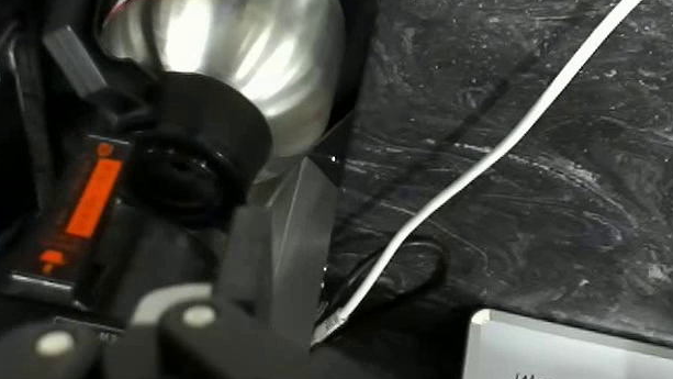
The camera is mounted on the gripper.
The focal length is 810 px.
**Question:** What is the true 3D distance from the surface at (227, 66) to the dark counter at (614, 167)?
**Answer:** Looks like 0.373 m.

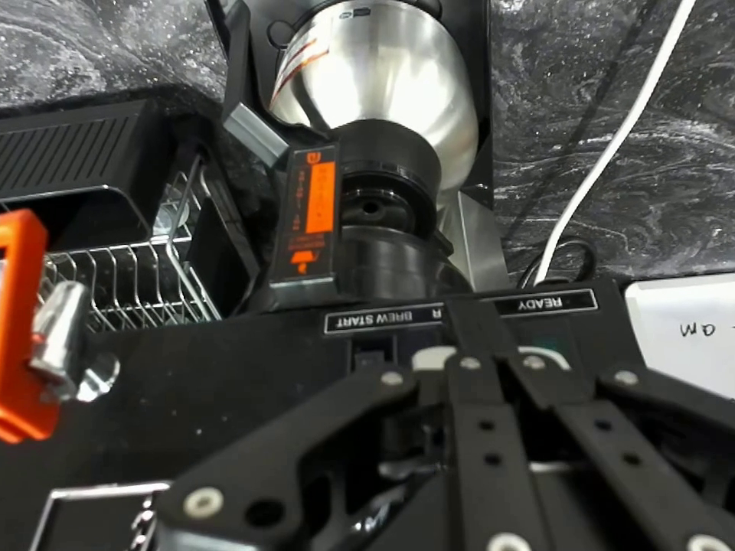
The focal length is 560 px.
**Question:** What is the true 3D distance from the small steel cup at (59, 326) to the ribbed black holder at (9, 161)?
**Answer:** Looks like 0.342 m.

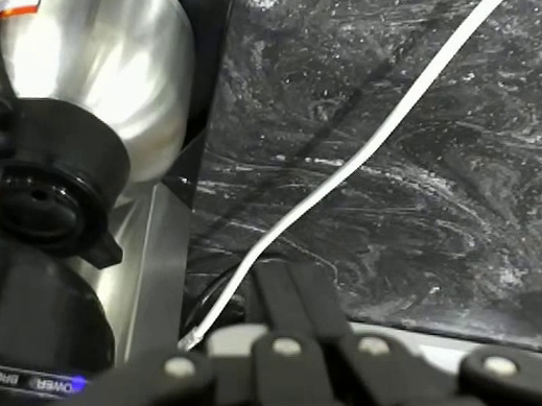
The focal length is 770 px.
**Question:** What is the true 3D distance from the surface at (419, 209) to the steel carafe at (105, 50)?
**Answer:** Looks like 0.370 m.

